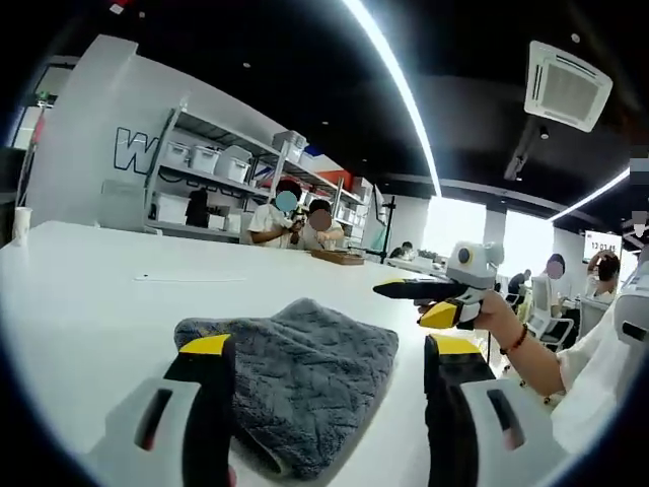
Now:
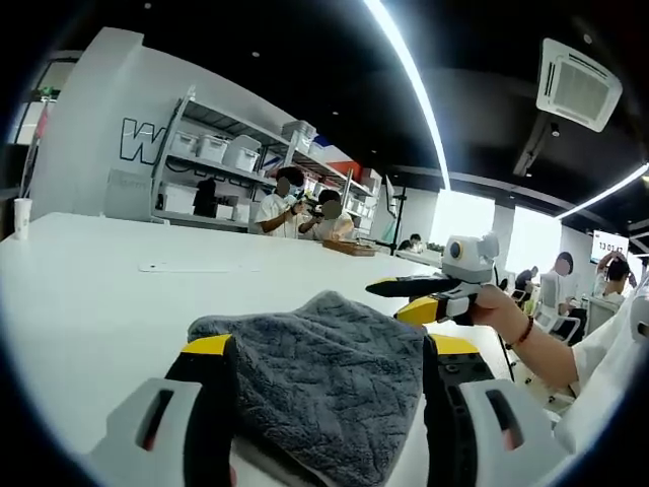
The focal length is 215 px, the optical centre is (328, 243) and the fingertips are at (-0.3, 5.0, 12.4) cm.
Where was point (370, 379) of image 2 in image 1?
[328, 377]
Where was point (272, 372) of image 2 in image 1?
[241, 366]
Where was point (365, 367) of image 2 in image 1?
[325, 367]
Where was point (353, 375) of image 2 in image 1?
[313, 373]
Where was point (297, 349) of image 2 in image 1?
[266, 348]
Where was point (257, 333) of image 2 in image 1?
[232, 333]
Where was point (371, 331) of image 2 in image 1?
[339, 335]
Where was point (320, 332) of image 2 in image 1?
[289, 335]
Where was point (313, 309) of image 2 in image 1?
[287, 315]
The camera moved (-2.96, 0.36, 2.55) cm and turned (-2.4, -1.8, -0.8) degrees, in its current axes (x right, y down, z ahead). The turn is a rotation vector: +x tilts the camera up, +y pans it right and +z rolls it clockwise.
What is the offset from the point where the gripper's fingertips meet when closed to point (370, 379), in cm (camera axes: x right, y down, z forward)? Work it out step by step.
In image 1: (328, 377)
Lens distortion: too large to triangulate
Estimated depth ≈ 14.2 cm
Right of the camera ≈ 3.3 cm
Down from the camera ≈ 10.7 cm
From the fingertips = (right, down, depth) - fingertips = (3.3, 10.7, 14.2) - (-0.3, 5.0, 12.4) = (3.6, 5.7, 1.8) cm
Would the fingertips close on that exact spot? no
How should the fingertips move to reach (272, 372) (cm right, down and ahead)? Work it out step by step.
In image 1: (241, 366)
Lens distortion: too large to triangulate
Estimated depth ≈ 13.0 cm
Right of the camera ≈ -4.0 cm
Down from the camera ≈ 9.2 cm
From the fingertips = (right, down, depth) - fingertips = (-4.0, 9.2, 13.0) - (-0.3, 5.0, 12.4) = (-3.7, 4.2, 0.6) cm
Would the fingertips close on that exact spot? no
